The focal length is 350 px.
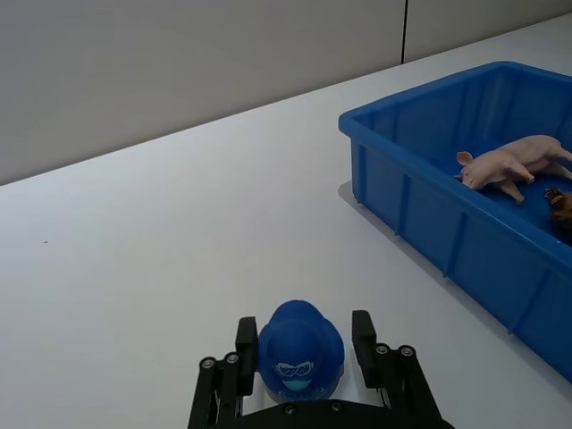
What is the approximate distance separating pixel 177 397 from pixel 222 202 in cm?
16.0

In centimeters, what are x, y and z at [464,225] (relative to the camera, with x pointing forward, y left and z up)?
(18.7, -9.4, -0.9)

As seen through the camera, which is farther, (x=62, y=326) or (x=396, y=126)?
(x=396, y=126)

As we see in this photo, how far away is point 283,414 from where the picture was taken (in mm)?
120

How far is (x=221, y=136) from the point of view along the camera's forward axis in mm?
397

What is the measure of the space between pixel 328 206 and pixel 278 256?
66 mm

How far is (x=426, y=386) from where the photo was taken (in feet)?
0.466

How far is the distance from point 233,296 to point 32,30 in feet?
1.041

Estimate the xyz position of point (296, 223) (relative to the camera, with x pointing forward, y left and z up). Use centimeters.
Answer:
(27.9, -0.7, -1.2)

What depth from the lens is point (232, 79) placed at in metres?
0.436

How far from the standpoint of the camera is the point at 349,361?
191mm

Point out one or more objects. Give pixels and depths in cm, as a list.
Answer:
- blue doll (299, 349): 15.0 cm

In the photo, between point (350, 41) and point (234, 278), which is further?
point (350, 41)

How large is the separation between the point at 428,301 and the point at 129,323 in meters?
0.186

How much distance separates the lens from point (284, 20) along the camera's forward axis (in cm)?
42.8

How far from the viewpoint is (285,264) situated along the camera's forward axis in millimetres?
249

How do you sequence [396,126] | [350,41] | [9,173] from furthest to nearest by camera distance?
[350,41] > [9,173] > [396,126]

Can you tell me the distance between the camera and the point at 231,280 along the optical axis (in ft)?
0.785
